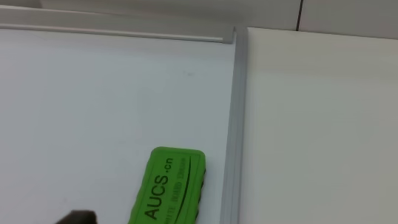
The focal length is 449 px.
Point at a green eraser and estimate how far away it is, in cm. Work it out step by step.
Pixel: (167, 197)
Opposite edges: (137, 193), (198, 206)
Apparent size = √((198 − 137)² + (206 − 193)²) = 62 px
Physical size ≈ 5.9 cm
Distance from the camera = focal length × physical size ÷ apparent size = 449 × 5.9 ÷ 62 = 42.7 cm
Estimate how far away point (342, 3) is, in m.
0.67
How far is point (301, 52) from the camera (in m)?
0.65
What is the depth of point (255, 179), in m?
0.48
